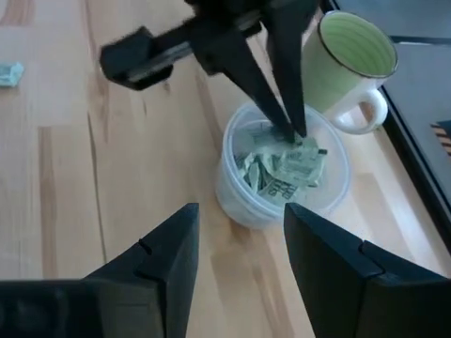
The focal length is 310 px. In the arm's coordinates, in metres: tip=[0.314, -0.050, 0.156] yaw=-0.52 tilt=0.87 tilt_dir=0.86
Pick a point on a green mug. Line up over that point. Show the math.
Green mug: pixel (349, 53)
Where the gripper would land: (189, 283)
Error right in the image ≈ 0.156 m
Error up in the image ≈ 0.232 m
Image right, in the arm's axes = (cos(yaw), sin(yaw)) = (cos(-0.52), sin(-0.52)) = (0.868, -0.497)
Image up, in the arm's axes = (-sin(yaw), cos(yaw)) = (0.497, 0.868)
Move = error right * image right + error up * image up = 0.156 * (0.868, -0.497) + 0.232 * (0.497, 0.868) = (0.251, 0.124) m
Target = tip + move = (0.314, -0.050) + (0.251, 0.124) = (0.565, 0.074) m
Length of the move = sqrt(0.251^2 + 0.124^2) = 0.280 m
Lined up before moving (within 0.02 m)? 0.280 >= 0.02, so no
